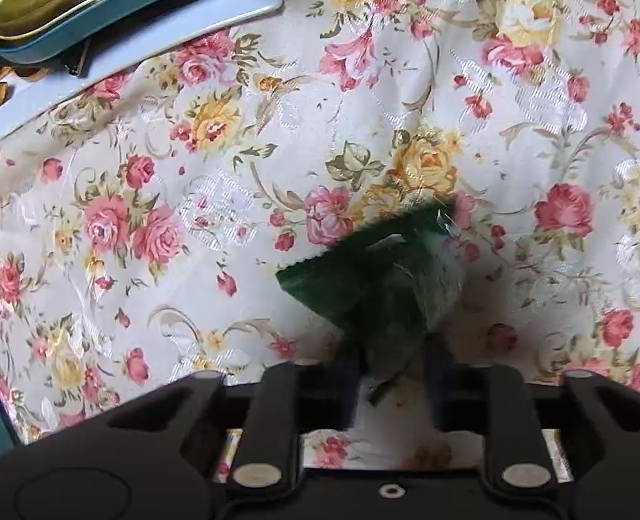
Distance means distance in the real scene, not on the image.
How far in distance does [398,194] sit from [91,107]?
0.462 feet

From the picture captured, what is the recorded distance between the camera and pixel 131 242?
7.40 inches

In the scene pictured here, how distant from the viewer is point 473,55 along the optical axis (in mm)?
162

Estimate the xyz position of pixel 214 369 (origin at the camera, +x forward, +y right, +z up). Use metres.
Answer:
(0.185, -0.045, -0.045)

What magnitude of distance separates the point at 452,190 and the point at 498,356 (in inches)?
2.60

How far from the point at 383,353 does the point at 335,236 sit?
59mm

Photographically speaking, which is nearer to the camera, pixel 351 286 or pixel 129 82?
pixel 351 286

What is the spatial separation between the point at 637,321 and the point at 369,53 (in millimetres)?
157

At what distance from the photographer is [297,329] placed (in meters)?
0.177

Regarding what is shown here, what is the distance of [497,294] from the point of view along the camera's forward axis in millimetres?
162

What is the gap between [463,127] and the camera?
0.166m

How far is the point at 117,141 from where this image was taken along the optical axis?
0.635ft

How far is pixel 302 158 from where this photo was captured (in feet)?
0.585

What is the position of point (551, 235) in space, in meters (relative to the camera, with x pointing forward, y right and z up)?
(0.158, 0.087, 0.009)

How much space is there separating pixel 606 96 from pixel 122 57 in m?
0.209

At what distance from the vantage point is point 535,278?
16.0cm

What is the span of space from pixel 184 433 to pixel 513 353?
0.132m

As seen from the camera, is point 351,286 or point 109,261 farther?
point 109,261

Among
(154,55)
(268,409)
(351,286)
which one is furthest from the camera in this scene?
(154,55)

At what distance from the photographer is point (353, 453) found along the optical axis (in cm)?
17.3

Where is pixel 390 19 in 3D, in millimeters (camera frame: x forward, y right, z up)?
(163, 25, 95)

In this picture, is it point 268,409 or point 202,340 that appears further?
point 202,340

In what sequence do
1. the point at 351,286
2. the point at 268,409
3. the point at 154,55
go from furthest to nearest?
the point at 154,55 > the point at 351,286 > the point at 268,409
